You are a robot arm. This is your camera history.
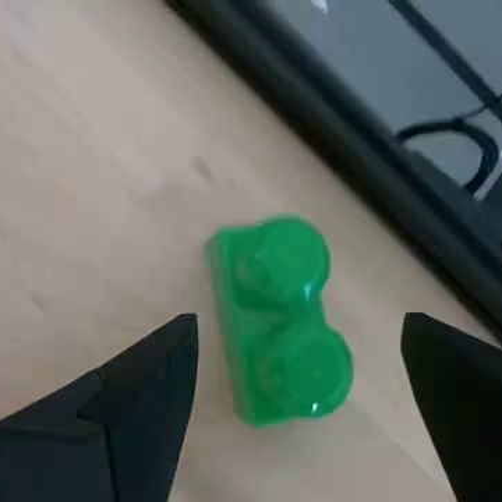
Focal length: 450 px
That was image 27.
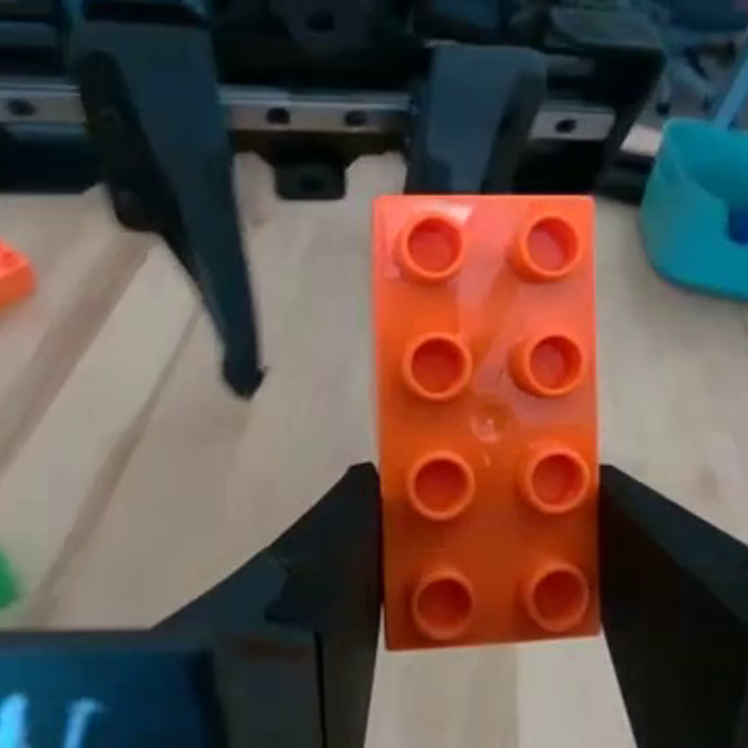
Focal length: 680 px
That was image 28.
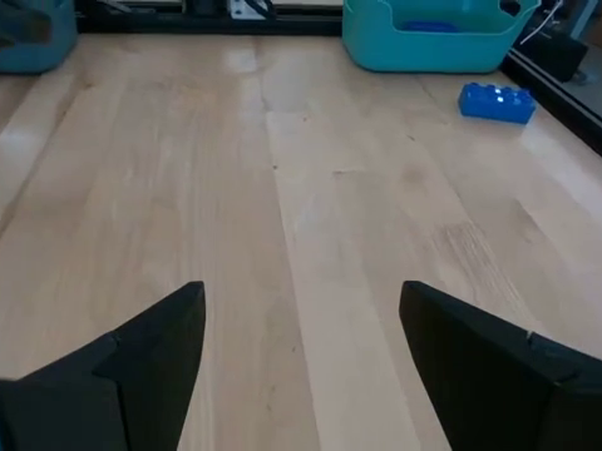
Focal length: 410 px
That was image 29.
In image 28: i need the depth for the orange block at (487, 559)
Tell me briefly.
Depth: 9.4 centimetres.
